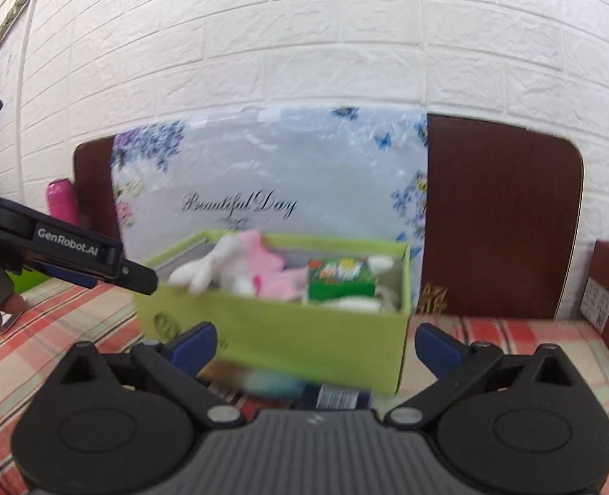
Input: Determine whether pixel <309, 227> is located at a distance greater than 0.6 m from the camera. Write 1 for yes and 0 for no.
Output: 0
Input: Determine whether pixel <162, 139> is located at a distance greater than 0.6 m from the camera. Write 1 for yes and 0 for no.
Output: 0
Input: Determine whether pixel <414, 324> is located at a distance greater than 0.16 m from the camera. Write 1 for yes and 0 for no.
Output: 1
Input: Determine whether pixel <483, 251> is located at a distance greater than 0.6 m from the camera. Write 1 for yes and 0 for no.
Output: 0
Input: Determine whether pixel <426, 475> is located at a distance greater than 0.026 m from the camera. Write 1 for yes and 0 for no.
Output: 1
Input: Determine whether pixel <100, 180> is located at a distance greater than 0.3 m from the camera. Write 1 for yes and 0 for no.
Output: 1
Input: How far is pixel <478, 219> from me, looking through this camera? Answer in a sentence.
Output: Its depth is about 0.318 m.
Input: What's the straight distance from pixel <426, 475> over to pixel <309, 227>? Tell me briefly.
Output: Best guess: 0.347 m.
